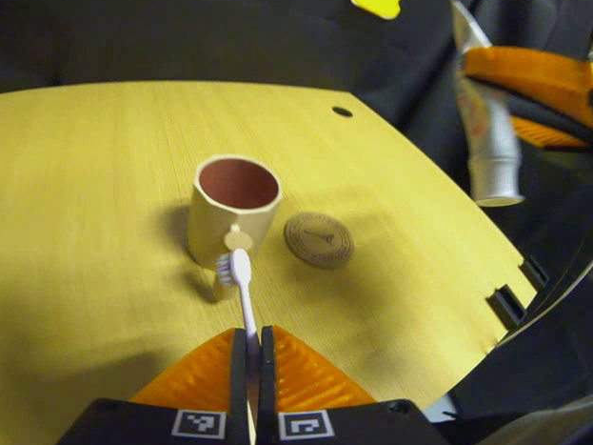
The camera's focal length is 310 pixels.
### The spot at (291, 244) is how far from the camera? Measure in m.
It's 0.360m away.

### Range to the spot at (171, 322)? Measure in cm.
That's 24.6cm.

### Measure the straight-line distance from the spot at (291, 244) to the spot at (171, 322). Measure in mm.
Close to 172mm.

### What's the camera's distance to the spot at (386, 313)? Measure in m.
Depth: 0.336m.

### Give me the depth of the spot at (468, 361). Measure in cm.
About 31.8cm.

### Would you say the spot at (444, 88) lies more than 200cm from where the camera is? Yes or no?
no

